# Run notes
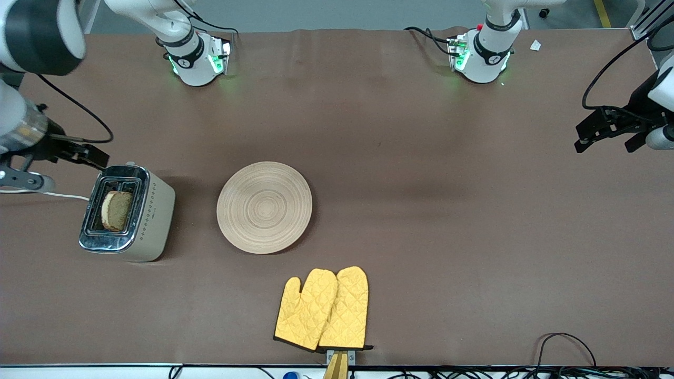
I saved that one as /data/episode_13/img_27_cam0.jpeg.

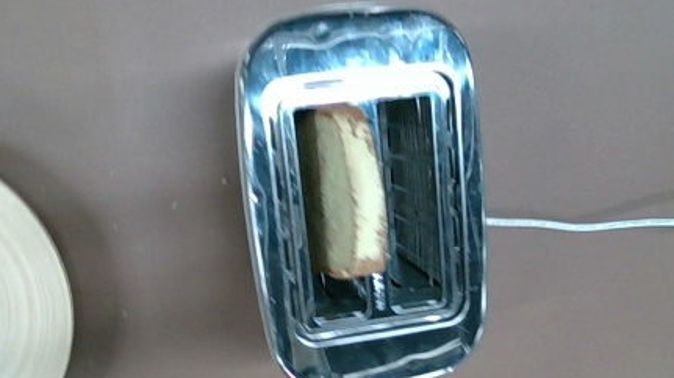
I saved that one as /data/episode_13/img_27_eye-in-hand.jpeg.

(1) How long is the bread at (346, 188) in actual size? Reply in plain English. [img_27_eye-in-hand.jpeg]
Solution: Based on the photo, the length of the bread at (346, 188) is estimated at 0.102 m.
